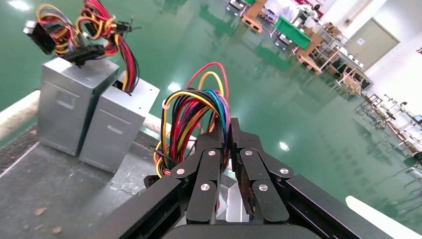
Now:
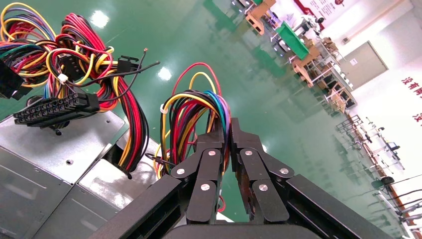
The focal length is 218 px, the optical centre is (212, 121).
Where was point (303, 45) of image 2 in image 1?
[303, 34]
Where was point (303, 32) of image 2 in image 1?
[302, 22]
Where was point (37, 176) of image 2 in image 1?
[73, 87]
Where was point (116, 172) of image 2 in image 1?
[117, 89]
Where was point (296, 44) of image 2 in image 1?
[296, 35]
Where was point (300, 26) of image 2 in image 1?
[298, 17]
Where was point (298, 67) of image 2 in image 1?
[303, 57]
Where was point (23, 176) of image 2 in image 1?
[66, 90]
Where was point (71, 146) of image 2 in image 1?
[89, 72]
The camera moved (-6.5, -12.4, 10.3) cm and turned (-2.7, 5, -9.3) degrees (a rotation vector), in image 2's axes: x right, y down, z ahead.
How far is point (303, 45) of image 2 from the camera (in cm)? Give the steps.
Same point in image 1: (303, 34)
Lens distortion: small
Corrected for the turn = (303, 34) rotated by (2.7, -5, 9.3) degrees = (296, 39)
Disparity in x = 296 - 303 = -7 px, too small to triangulate
Depth by eye ~ 415.6 cm
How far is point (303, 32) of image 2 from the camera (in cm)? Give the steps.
Same point in image 1: (302, 22)
Lens distortion: small
Corrected for the turn = (302, 22) rotated by (2.7, -5, 9.3) degrees = (297, 27)
Disparity in x = 297 - 303 = -6 px, too small to triangulate
Depth by eye ~ 438.6 cm
